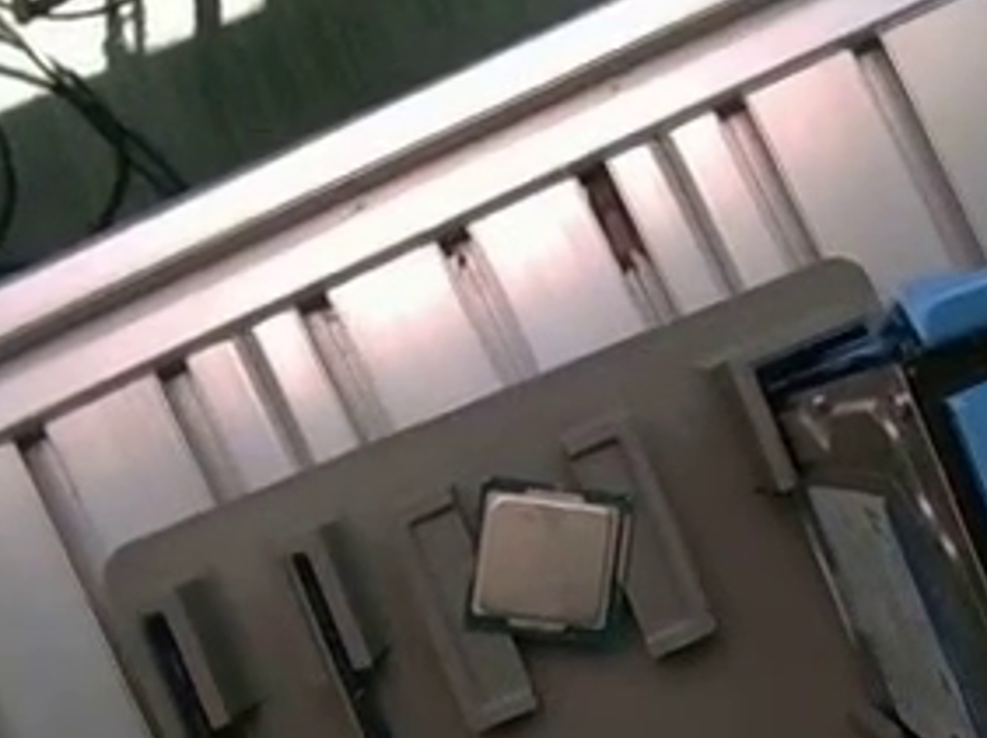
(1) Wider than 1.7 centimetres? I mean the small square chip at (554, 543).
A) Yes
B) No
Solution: A
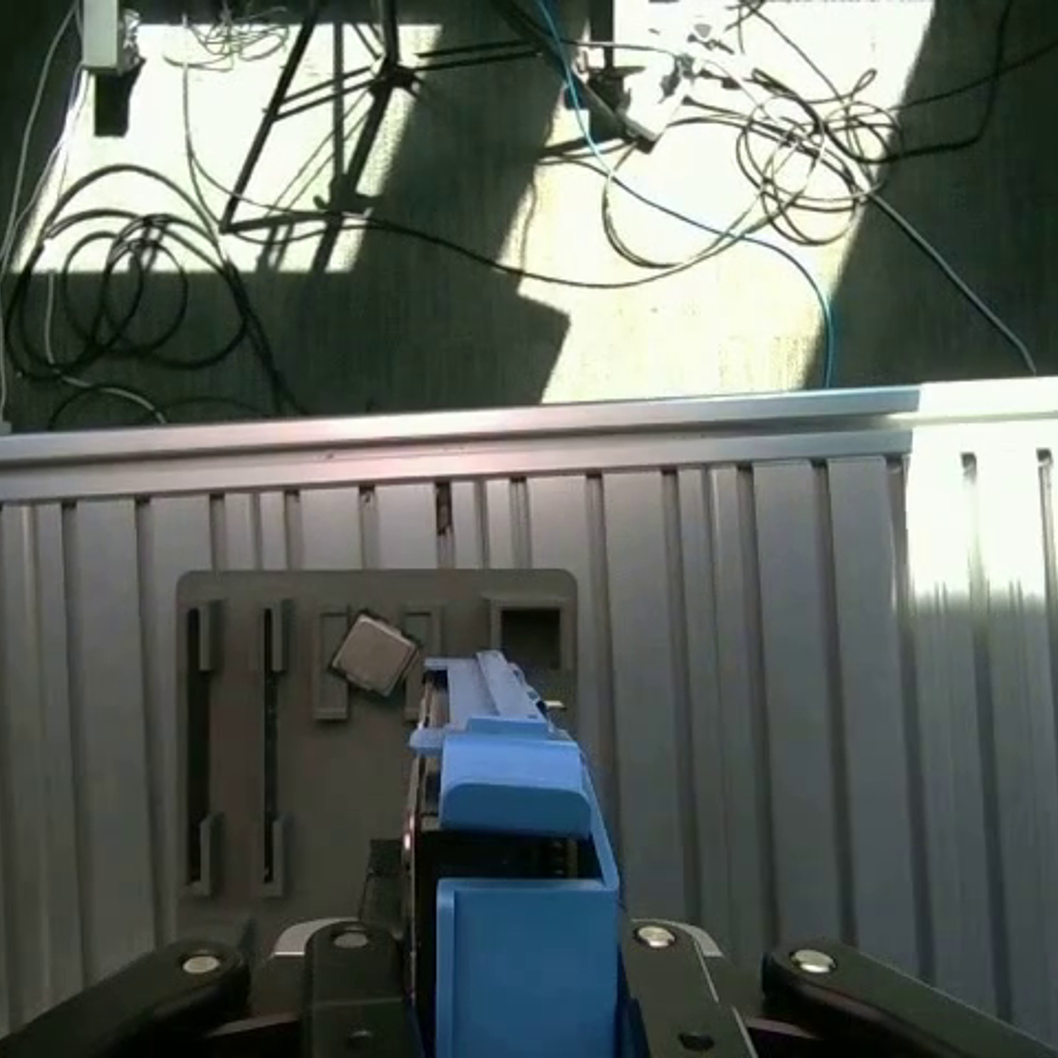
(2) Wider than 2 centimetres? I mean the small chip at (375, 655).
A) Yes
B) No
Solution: A
